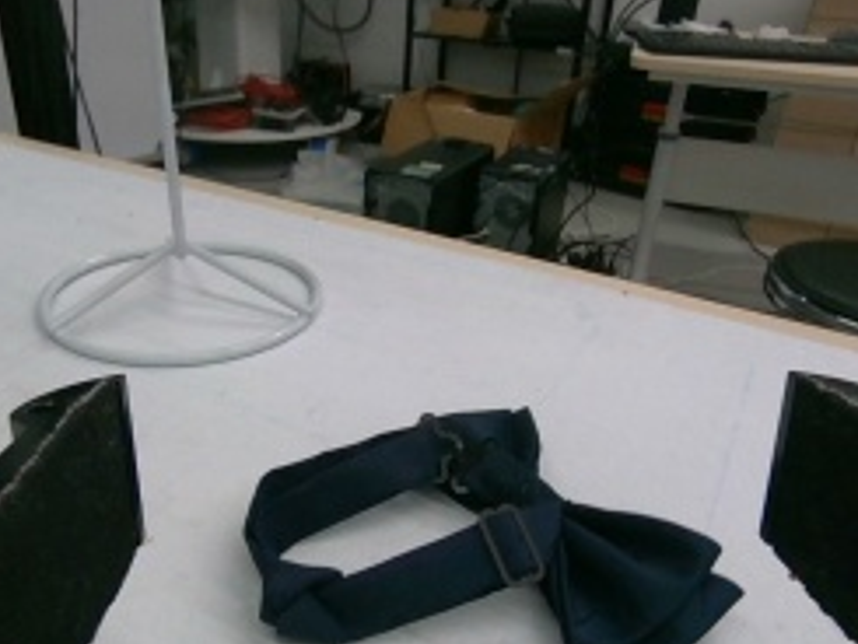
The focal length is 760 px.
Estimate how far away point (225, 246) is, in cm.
43.7
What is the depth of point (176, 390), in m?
0.31
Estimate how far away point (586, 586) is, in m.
0.21
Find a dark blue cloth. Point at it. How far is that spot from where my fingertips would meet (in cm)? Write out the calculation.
Where the fingertips would meet: at (430, 428), depth ≈ 11.2 cm
Dark blue cloth: at (635, 593), depth ≈ 20.5 cm
Forward = object depth − fingertip depth = 20.5 − 11.2 = 9.3 cm
Right of the fingertips ≈ 6.3 cm
Down from the fingertips ≈ 5.0 cm
Straight-line distance = √(forward² + right² + down²) = √(9.3² + 6.3² + 5.0²) = 12.3 cm
